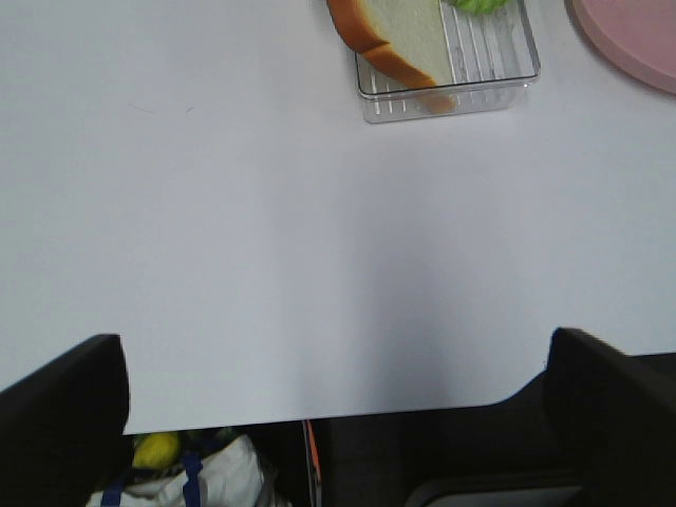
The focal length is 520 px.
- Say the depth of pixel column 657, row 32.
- The camera is 43.0 cm from pixel column 657, row 32.
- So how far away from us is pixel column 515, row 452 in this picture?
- That's 83.0 cm.
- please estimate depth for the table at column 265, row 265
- Maybe 38.4 cm.
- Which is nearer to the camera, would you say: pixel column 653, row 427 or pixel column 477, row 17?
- Pretty sure it's pixel column 653, row 427.
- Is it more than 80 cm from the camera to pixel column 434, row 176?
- No.
